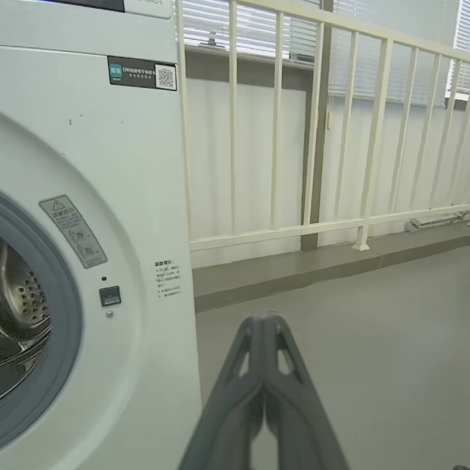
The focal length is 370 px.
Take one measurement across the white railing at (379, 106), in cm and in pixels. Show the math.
True size ≈ 89.2 cm
Edges: (356, 247), (392, 30)
Apparent size = √((392 − 356)² + (247 − 30)²) = 220 px
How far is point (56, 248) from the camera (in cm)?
36.3
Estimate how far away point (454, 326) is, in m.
1.240
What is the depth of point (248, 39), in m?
1.226
